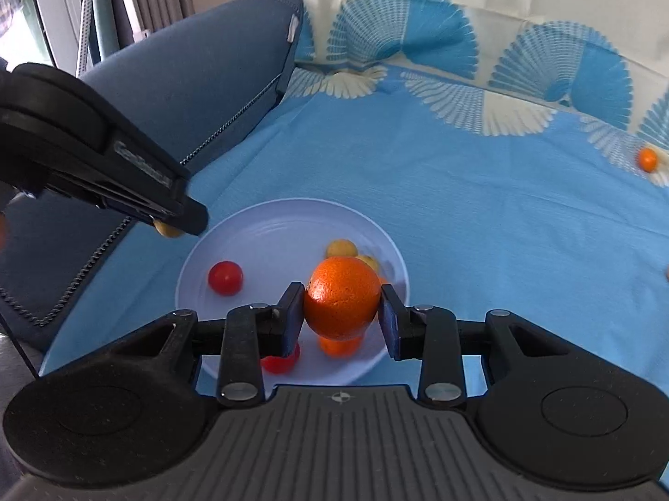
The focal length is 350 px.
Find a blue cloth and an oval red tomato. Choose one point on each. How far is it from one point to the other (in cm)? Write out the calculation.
Blue cloth: at (529, 224), depth ≈ 33.2 cm
Oval red tomato: at (226, 275), depth ≈ 27.6 cm
Offset across the image ≈ 29.9 cm
Depth offset = 33.2 − 27.6 = 5.6 cm
Total distance = √(offset across the image² + depth offset²) = √(29.9² + 5.6²) = 30.4 cm
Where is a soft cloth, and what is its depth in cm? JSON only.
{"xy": [575, 6], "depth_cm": 37.7}
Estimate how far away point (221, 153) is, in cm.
43.7
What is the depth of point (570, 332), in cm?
24.3
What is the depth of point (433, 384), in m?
0.061
